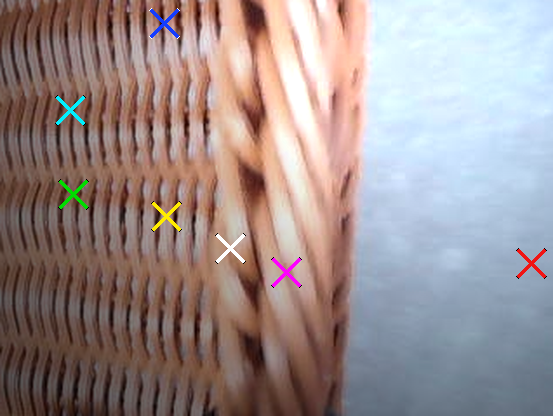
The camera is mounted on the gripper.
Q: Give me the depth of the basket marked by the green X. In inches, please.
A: 8.0
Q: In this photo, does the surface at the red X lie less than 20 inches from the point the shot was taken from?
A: yes
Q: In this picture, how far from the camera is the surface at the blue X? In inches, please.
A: 7.5
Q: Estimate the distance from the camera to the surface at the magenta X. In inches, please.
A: 3.8
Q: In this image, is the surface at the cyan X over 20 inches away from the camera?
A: no
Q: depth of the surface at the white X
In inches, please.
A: 3.8
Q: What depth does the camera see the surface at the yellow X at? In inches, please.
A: 7.2
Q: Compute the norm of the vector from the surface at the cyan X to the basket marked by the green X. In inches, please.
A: 0.9
